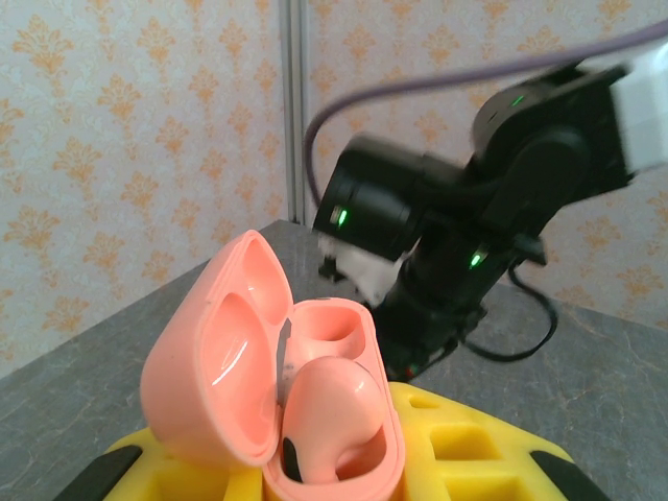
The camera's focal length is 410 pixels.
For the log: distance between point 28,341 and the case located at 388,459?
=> Around 58.3 cm.
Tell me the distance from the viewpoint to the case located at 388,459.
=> Around 5.8 cm.
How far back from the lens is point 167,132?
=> Around 58.9 cm.
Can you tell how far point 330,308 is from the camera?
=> Around 10.1 cm.
